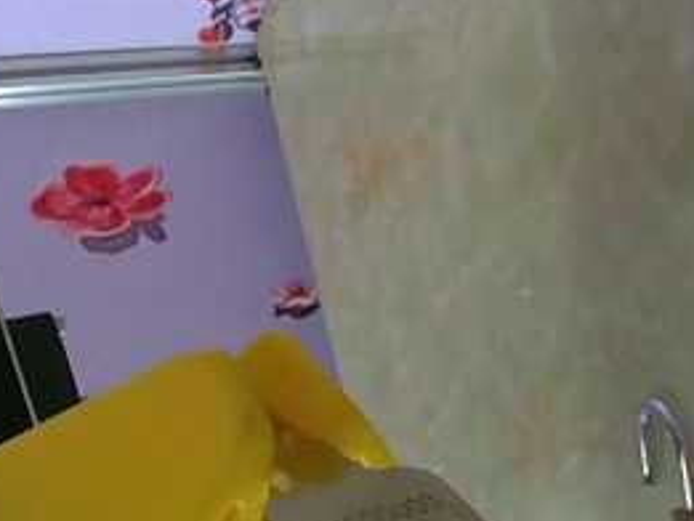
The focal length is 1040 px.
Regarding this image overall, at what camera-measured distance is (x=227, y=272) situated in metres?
0.918

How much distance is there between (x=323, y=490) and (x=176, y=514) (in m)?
0.018

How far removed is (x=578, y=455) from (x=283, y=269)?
1.556 feet

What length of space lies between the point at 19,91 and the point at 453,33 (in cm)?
48.5

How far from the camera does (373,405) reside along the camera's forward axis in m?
0.746

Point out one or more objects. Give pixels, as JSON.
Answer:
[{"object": "key", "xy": [381, 514]}]

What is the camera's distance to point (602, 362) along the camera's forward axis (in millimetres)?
467

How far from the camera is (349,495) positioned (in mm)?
123

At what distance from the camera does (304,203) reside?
830 mm

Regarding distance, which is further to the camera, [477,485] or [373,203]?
[373,203]

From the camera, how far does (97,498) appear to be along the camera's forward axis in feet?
0.377

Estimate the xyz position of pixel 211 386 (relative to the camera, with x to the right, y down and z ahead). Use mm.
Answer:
(-15, 14, 119)

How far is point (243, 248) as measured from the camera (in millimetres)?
930

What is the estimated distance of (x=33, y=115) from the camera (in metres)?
0.915

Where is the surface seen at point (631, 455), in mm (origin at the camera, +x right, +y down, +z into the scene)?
(125, 86, 455)

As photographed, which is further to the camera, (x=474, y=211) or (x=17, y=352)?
(x=474, y=211)

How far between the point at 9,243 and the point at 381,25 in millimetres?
402

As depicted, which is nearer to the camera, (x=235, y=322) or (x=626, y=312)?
(x=626, y=312)
